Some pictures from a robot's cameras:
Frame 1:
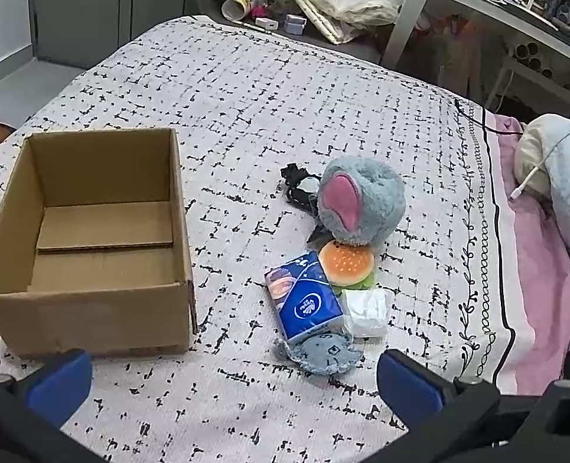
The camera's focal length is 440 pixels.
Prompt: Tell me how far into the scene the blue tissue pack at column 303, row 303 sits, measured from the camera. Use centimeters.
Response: 36.3

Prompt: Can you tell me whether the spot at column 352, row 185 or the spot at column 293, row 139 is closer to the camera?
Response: spot at column 352, row 185

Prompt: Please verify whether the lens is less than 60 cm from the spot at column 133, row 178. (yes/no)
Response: yes

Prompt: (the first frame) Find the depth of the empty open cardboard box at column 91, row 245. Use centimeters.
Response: 39.8

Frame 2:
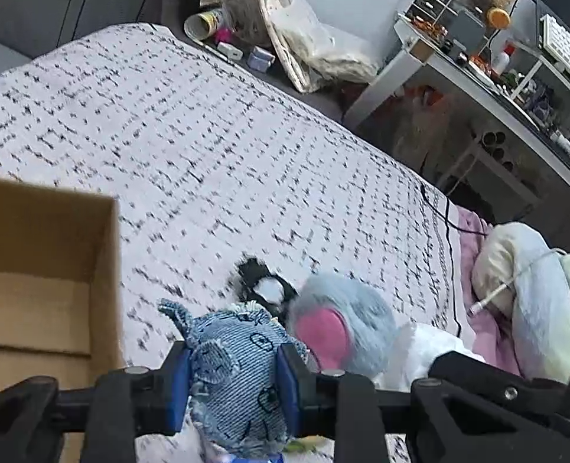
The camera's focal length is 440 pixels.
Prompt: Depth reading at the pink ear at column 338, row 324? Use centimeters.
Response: 29.7

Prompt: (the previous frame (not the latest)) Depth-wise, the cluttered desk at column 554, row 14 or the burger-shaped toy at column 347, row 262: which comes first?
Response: burger-shaped toy

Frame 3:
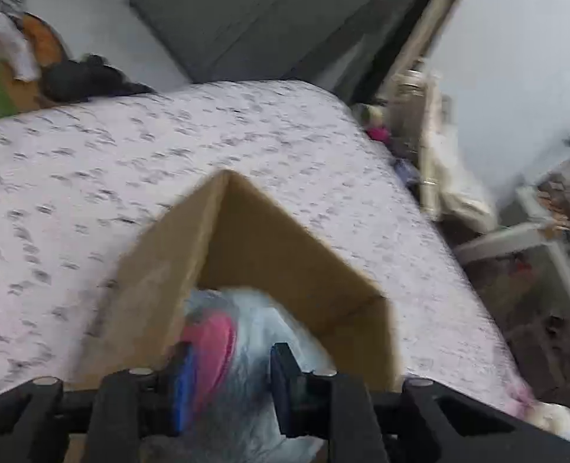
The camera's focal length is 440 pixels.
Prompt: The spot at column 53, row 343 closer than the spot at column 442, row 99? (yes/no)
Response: yes

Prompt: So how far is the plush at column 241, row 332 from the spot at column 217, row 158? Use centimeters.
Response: 29.2

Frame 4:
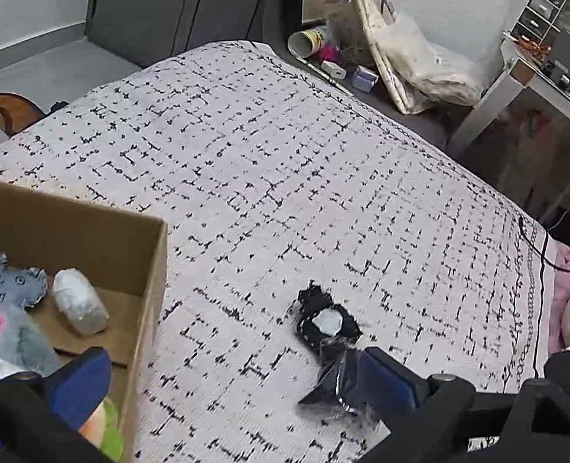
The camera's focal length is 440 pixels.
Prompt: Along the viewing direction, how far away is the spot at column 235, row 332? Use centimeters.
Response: 36.4

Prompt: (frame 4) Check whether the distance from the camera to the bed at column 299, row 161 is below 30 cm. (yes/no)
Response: no

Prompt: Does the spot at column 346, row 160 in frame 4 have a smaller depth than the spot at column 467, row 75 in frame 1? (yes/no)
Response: yes

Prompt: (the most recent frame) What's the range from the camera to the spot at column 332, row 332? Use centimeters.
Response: 36.8

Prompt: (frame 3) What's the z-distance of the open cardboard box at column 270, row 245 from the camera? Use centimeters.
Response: 27.8

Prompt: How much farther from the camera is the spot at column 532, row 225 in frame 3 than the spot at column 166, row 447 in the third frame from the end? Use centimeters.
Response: 52.0

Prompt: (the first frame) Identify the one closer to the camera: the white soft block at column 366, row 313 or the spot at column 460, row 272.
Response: white soft block at column 366, row 313

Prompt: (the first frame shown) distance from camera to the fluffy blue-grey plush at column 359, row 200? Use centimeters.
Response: 38.8

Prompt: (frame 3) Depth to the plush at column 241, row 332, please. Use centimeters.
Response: 14.2

